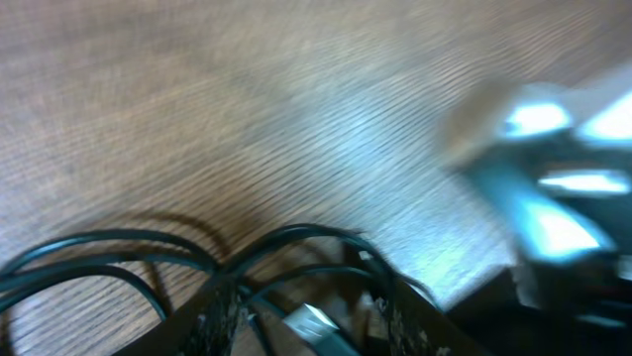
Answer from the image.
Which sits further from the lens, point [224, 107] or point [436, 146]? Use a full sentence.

Depth comparison of point [436, 146] and point [224, 107]: the farther is point [436, 146].

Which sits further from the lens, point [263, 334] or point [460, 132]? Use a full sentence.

Depth comparison of point [460, 132] and point [263, 334]: the farther is point [460, 132].

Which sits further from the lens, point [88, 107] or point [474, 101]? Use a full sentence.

Depth comparison of point [474, 101] and point [88, 107]: the farther is point [474, 101].

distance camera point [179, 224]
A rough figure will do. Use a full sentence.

The photo places point [179, 224] at a depth of 5 inches.

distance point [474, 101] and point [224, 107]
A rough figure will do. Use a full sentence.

The distance separating point [474, 101] and point [224, 107] is roughly 7 inches.

